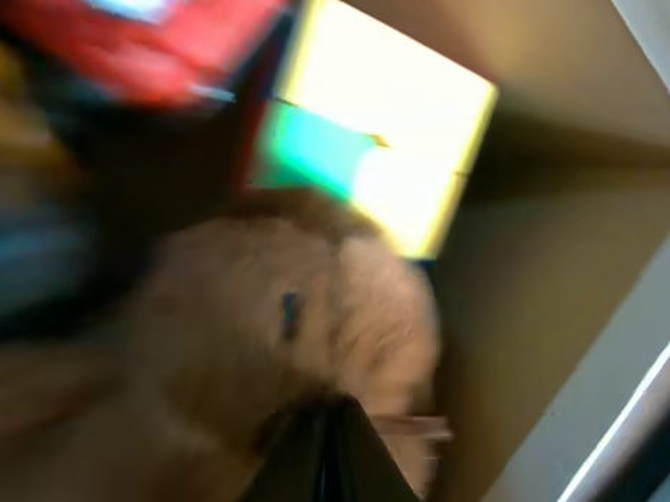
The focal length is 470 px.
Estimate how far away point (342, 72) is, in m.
0.11
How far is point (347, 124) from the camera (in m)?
0.12
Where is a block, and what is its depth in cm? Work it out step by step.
Pixel: (393, 158)
Opposite edges: (339, 197), (416, 42)
Span in the image = √((416 − 339)² + (197 − 42)²) = 173 px
True span ≈ 4.3 cm
Depth = focal length × true span ÷ span in the image = 470 × 4.3 ÷ 173 = 11.7 cm
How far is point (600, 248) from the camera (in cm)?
11.6
